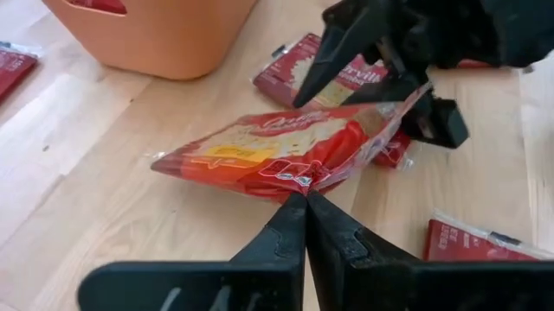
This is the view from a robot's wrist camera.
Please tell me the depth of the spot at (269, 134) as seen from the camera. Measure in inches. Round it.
6 inches
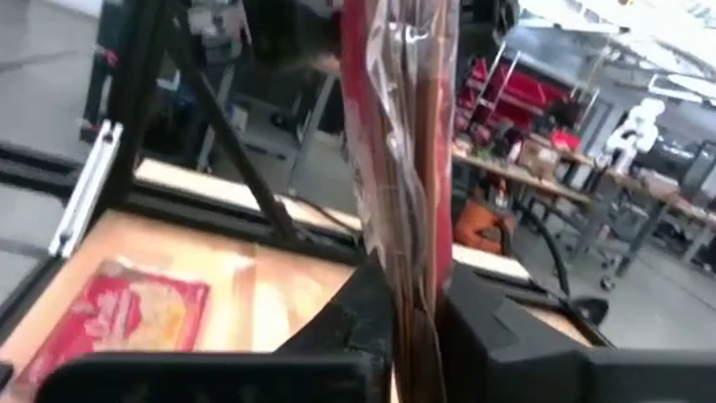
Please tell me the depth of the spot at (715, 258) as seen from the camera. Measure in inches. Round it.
191 inches
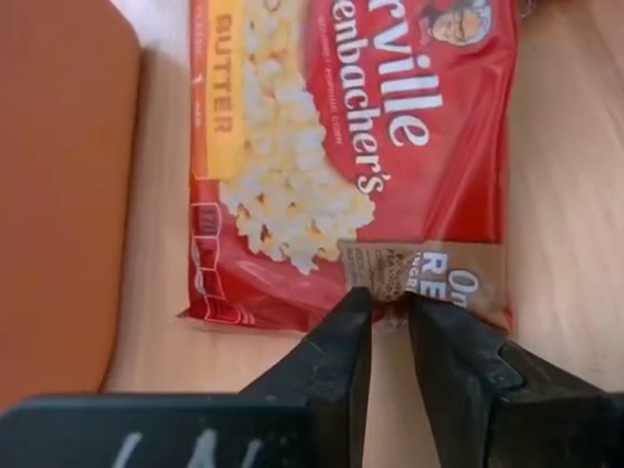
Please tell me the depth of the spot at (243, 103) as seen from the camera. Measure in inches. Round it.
5 inches
